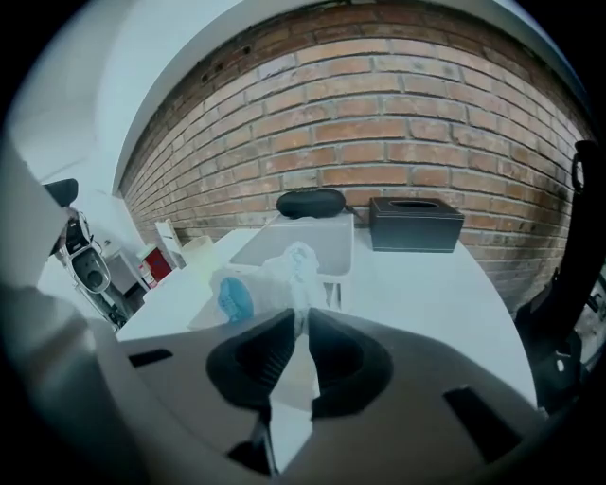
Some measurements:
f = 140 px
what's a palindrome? A palindrome is a word or phrase that reads the same forwards and backwards, like "level".
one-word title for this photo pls Tabletop
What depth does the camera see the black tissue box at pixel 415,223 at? approximately 24.3 centimetres
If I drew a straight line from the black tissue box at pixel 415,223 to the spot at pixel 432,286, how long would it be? approximately 12.7 centimetres
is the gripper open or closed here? closed or nearly closed
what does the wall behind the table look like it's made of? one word Brick
